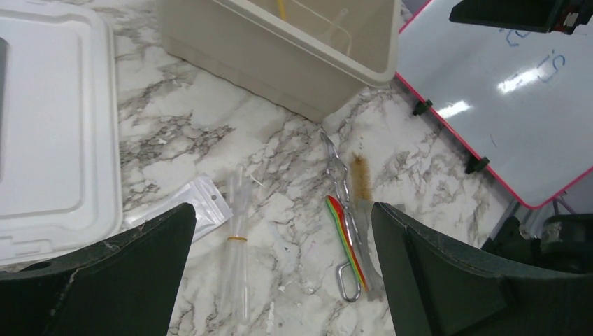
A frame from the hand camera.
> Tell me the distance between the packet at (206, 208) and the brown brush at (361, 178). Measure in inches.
9.1
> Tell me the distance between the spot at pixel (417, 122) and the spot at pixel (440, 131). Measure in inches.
2.3
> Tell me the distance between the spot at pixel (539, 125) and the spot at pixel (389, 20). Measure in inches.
14.0
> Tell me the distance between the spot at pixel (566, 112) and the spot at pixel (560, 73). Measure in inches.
2.6
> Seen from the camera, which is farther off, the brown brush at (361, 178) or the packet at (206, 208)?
brown brush
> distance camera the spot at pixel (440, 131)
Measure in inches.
23.1
